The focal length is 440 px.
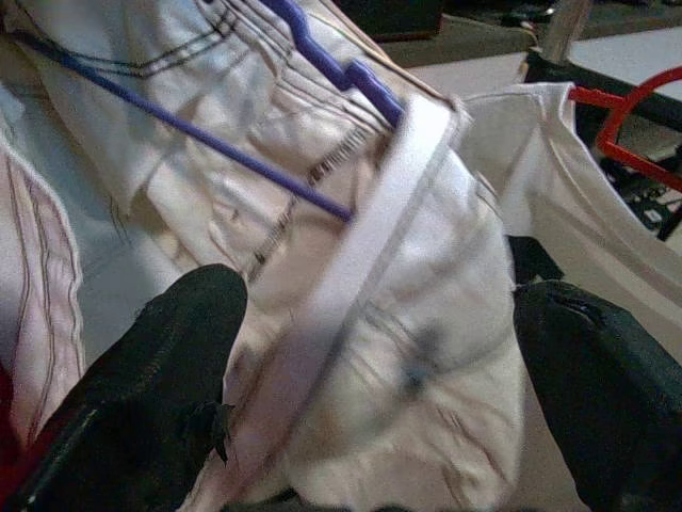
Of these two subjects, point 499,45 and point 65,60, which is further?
point 499,45

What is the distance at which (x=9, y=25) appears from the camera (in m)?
0.179

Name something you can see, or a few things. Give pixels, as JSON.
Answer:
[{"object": "purple hanger", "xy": [331, 68]}]

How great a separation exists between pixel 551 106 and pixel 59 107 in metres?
0.295

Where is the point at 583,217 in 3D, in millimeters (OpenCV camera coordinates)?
(170, -27, 310)

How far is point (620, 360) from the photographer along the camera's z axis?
6.9 cm

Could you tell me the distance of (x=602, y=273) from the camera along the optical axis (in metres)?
0.313

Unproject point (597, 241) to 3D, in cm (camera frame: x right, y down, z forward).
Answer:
(18.0, -0.9, 31.0)

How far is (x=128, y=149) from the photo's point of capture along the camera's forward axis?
221 millimetres

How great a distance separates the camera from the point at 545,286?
94 mm

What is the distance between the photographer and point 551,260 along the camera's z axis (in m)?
0.337

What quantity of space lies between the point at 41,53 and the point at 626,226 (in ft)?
1.140

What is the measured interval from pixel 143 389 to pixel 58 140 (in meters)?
0.220

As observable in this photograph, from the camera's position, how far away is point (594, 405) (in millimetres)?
72

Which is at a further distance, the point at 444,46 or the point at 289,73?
the point at 444,46

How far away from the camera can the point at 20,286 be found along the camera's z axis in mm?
155

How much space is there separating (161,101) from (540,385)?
7.83 inches

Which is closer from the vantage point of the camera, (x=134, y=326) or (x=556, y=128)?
(x=134, y=326)
